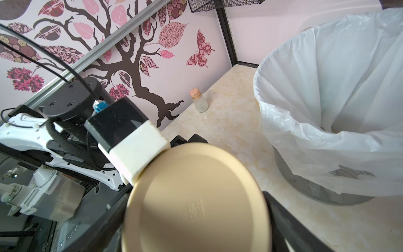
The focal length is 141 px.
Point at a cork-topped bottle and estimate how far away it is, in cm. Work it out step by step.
Pixel: (199, 100)
Endpoints: (192, 89), (205, 111)
Size in pixels = √((205 − 192)² + (111 − 89)²) = 26 px
True size ≈ 12.3 cm
Depth = focal length × true size ÷ size in pixels = 141 × 12.3 ÷ 26 = 66.7 cm
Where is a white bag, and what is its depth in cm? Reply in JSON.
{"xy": [327, 98], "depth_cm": 34.0}
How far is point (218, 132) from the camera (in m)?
0.608
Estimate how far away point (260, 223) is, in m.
0.071
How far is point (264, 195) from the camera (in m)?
0.084
